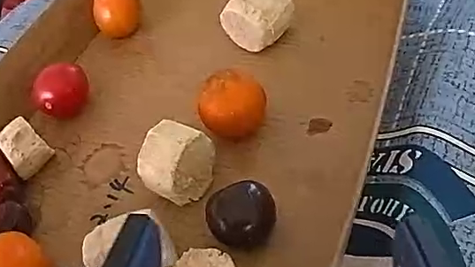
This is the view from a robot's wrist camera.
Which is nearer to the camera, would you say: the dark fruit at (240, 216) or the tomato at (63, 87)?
the dark fruit

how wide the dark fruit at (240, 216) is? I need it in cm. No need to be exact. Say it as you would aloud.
three centimetres

